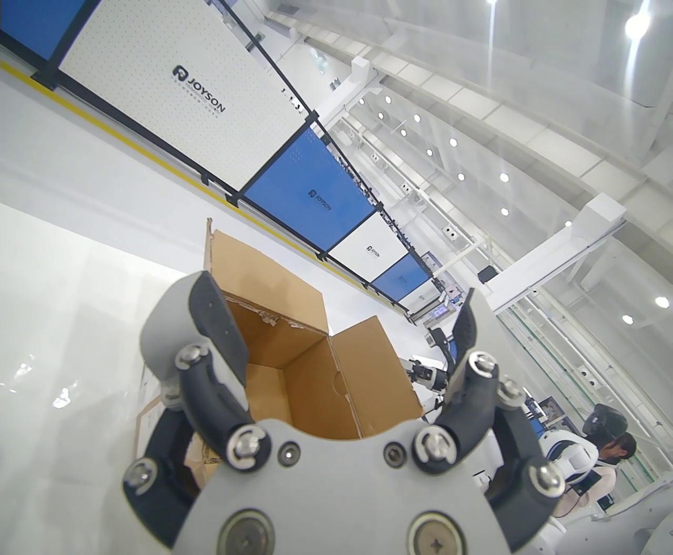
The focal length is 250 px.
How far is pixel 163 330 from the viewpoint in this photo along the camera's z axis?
0.081 m

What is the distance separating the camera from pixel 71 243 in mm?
396

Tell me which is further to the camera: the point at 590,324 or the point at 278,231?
the point at 590,324

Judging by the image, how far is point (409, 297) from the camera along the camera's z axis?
5.418 metres

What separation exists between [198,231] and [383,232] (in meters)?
2.620

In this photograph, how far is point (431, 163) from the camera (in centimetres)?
647.1

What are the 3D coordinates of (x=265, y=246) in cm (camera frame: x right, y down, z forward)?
(-76.4, -31.8, 249.9)

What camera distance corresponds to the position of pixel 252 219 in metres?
2.603

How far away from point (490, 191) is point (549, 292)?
2.767 m

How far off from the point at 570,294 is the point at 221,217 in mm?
7270

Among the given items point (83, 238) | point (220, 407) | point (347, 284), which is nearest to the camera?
point (220, 407)

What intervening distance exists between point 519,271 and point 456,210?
214.3 centimetres

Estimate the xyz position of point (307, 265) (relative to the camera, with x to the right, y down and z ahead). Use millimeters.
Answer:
(-428, -158, 3090)

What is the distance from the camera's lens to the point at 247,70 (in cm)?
179.9

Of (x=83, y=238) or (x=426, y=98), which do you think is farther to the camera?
(x=426, y=98)

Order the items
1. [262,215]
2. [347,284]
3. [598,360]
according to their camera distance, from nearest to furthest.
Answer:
[262,215] → [347,284] → [598,360]

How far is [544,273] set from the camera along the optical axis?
468.2 centimetres

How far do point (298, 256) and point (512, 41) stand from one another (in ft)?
16.658

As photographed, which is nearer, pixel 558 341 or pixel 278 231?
pixel 278 231

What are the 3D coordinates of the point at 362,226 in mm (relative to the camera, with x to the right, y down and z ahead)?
(283, -718, 3526)

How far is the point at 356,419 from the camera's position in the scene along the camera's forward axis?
0.460 meters

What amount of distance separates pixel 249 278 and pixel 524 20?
5.831m

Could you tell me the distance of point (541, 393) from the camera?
560.8cm
